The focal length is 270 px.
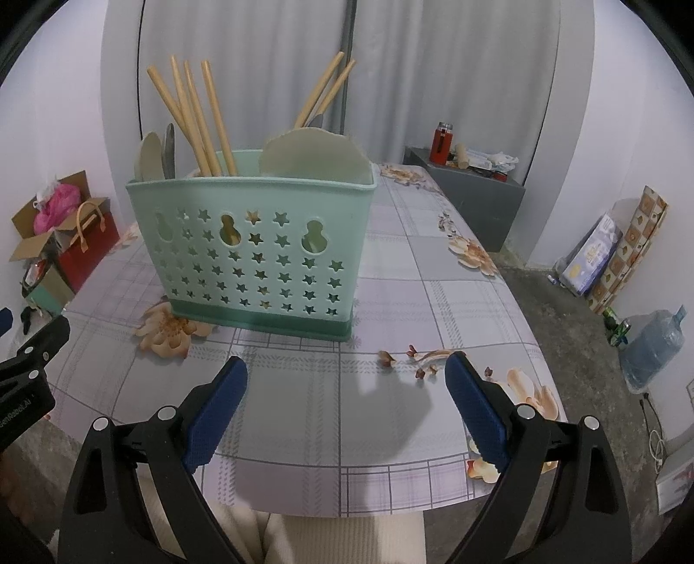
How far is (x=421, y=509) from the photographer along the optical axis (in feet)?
0.427

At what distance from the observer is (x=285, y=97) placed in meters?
0.894

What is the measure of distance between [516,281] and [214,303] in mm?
1364

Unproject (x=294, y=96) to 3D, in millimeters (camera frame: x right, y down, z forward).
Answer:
(-210, -795, 899)

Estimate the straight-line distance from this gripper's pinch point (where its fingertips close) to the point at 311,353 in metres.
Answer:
0.102

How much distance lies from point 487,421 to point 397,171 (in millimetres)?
661

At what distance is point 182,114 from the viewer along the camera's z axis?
13.9 centimetres

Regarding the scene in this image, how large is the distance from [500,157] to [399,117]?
627 millimetres

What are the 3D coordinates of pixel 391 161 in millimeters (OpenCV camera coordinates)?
(216, -571, 1112)

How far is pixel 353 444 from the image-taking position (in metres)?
0.168

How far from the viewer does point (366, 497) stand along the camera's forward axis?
13.8 cm

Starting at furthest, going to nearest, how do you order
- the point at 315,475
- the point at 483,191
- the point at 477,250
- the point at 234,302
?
the point at 483,191 → the point at 477,250 → the point at 234,302 → the point at 315,475

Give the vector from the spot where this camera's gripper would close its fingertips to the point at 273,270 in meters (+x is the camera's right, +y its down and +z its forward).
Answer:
(-0.053, -0.048, 0.060)

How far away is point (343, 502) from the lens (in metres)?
0.135

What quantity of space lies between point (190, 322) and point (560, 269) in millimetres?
1751

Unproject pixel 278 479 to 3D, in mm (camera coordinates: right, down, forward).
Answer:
(-45, 131, 142)

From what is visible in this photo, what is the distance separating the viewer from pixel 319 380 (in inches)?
8.12

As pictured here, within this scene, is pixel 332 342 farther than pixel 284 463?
Yes

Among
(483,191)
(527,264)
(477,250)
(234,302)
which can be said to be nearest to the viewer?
(234,302)

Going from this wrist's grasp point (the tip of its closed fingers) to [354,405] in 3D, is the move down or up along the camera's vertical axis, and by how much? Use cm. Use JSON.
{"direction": "down", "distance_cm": 5.6}

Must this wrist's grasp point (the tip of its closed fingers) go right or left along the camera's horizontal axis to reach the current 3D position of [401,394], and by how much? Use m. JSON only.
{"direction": "right", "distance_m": 0.045}

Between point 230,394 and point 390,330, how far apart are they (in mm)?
184

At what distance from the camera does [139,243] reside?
0.312 meters

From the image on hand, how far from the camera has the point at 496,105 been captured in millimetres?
1005

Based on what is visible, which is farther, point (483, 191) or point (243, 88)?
point (483, 191)

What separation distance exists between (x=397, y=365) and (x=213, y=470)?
0.173 m

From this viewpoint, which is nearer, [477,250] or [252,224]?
[252,224]
